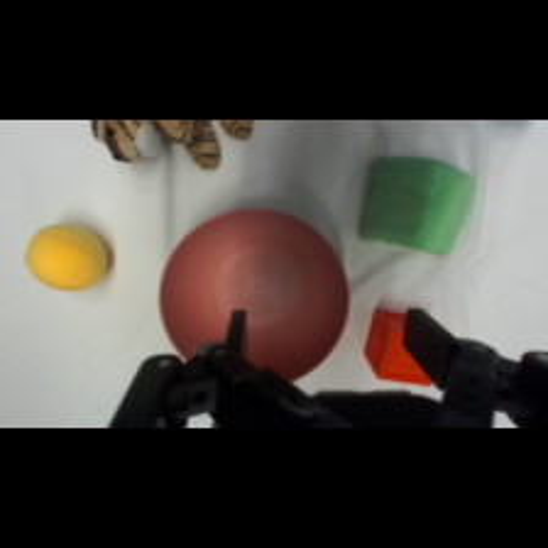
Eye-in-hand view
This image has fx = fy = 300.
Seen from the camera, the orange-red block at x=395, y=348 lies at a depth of 29.0 centimeters.
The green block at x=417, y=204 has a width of 9.3 centimeters.
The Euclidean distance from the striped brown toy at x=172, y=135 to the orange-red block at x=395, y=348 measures 27.7 centimeters.
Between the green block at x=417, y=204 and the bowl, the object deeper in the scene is the bowl.
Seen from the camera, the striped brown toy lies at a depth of 23.8 centimeters.
